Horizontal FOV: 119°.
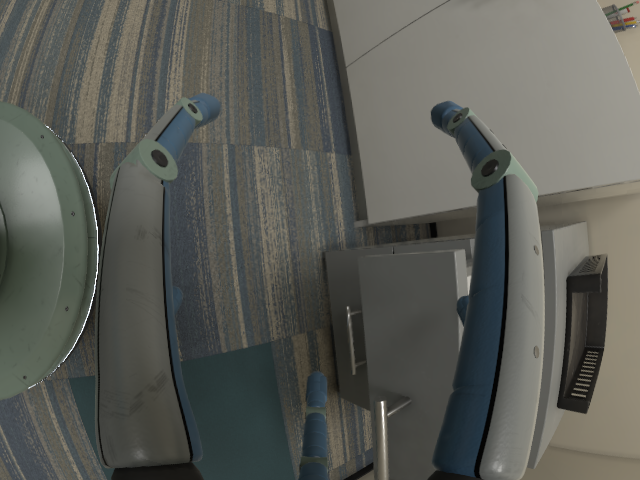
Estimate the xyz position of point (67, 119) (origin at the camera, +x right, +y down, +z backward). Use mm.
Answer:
(-561, -268, -488)

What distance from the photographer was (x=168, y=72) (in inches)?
24.81

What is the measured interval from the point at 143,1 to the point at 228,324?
35.80 inches

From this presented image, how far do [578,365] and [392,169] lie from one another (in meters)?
0.683

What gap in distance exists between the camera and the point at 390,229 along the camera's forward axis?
102.0 centimetres

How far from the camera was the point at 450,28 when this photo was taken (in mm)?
554

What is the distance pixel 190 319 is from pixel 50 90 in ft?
2.100

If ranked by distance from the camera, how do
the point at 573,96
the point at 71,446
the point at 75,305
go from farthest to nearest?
1. the point at 71,446
2. the point at 573,96
3. the point at 75,305

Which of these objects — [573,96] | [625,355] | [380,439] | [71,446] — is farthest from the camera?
[625,355]

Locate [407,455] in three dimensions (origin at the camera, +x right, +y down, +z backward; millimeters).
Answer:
(93, 230, -265)

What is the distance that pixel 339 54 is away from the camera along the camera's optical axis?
0.944 meters

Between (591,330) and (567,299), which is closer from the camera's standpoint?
(567,299)

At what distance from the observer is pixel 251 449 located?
672 mm

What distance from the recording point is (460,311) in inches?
6.92

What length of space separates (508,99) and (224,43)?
735 mm

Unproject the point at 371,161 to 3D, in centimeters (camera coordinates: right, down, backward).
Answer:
(14.1, -21.5, -81.9)

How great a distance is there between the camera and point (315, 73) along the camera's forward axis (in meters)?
0.895

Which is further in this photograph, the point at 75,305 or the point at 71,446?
the point at 71,446

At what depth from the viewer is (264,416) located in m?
0.706

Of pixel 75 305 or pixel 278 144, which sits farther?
pixel 278 144

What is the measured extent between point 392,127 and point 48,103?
84.9 cm

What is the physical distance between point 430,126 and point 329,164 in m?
0.335

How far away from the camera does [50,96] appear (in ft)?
1.503
